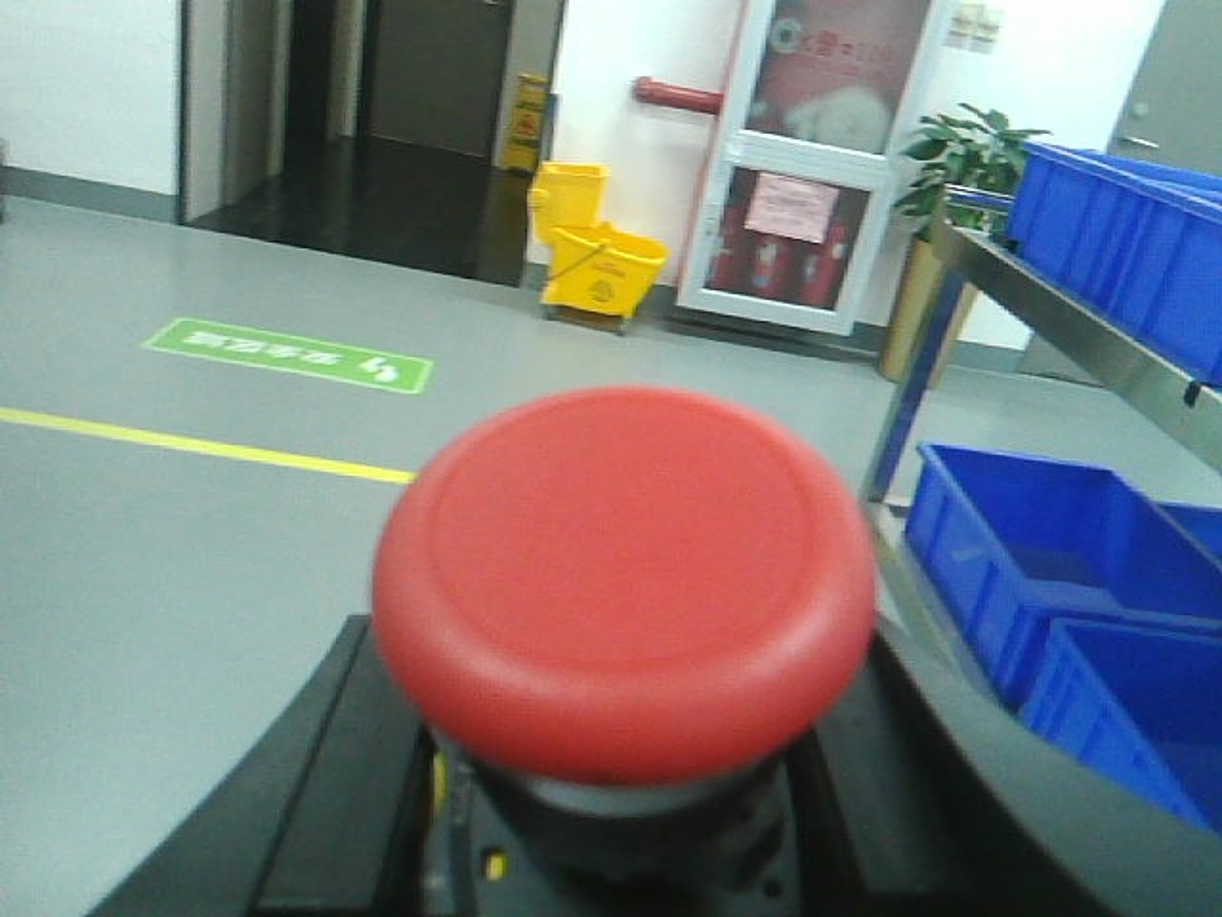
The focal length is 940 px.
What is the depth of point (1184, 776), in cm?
119.8
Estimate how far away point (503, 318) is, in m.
3.517
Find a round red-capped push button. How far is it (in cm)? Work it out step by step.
Pixel: (625, 574)
Edge pixels: (375, 586), (871, 586)
Apparent size = 871 − 375 = 496 px
Real size ≈ 4.2 cm
Distance = focal length × real size ÷ apparent size = 940 × 4.2 ÷ 496 = 8.0 cm
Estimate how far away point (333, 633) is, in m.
1.726
